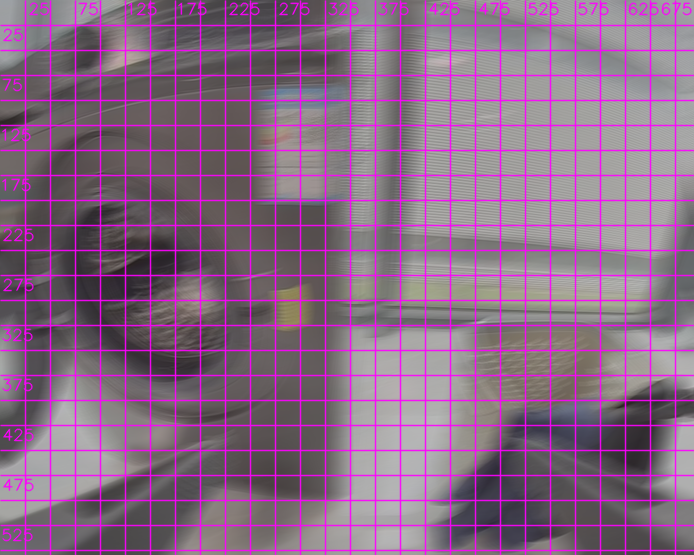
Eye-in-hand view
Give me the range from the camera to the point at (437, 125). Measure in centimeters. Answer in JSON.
{"result_cm": 95.6}
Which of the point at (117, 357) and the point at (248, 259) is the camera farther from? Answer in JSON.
{"result": "point at (117, 357)"}
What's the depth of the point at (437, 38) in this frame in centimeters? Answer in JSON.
{"result_cm": 82.8}
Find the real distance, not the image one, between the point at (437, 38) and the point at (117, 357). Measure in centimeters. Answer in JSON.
{"result_cm": 121.7}
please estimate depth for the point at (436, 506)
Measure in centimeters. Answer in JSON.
{"result_cm": 53.0}
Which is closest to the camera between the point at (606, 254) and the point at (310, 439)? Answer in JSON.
{"result": "point at (310, 439)"}
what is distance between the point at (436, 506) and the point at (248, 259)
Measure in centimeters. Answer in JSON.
{"result_cm": 62.2}
